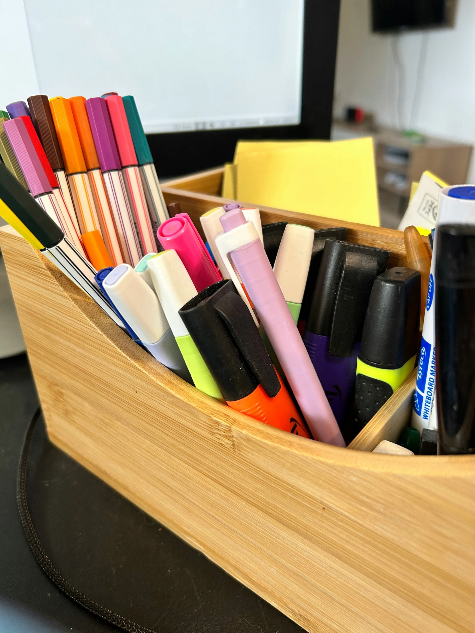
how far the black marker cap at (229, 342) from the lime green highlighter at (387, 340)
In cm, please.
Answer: About 6.5 cm.
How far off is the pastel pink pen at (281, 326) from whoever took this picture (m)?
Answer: About 0.219 m.
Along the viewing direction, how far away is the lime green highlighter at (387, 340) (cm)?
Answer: About 22.7 cm.
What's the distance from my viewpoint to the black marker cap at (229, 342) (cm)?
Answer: About 21.2 cm.
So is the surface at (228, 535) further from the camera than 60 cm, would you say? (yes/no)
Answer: No.
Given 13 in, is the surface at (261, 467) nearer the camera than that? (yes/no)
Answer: Yes.
